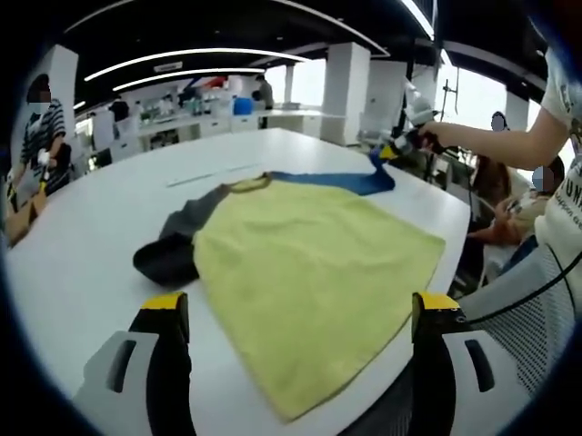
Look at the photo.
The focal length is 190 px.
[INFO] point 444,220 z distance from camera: 36.5 cm
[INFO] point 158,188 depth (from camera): 41.6 cm
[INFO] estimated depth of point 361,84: 335.7 cm
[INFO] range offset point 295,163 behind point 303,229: 29.3 cm
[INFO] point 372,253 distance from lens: 26.7 cm
